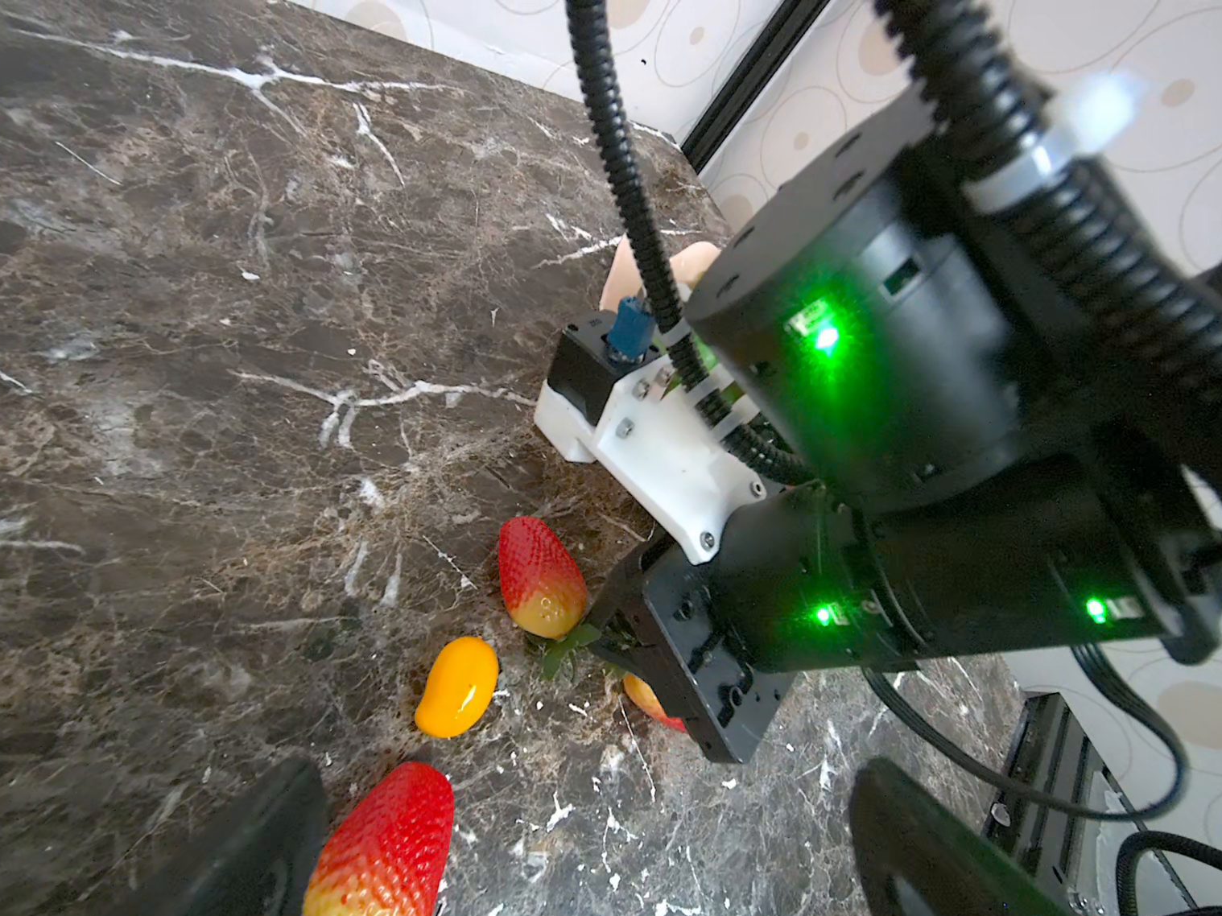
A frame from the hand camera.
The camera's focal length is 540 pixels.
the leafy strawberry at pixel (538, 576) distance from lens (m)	0.246
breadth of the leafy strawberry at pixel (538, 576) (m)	0.037
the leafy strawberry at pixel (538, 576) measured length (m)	0.060
